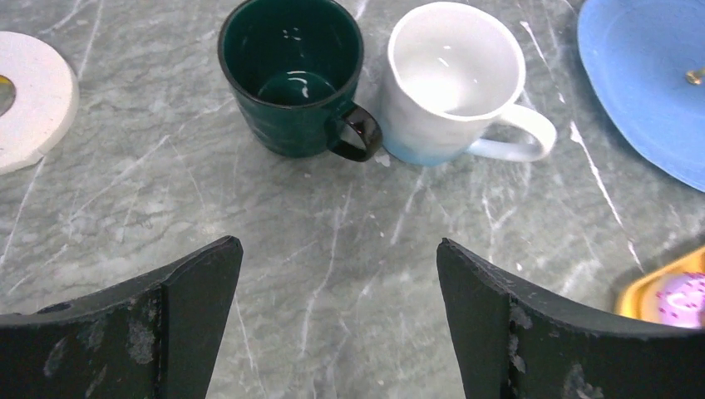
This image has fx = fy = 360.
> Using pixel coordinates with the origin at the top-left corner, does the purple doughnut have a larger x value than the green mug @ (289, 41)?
yes
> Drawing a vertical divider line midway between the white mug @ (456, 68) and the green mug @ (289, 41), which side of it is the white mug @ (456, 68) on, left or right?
right
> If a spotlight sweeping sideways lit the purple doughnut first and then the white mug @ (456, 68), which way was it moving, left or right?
left
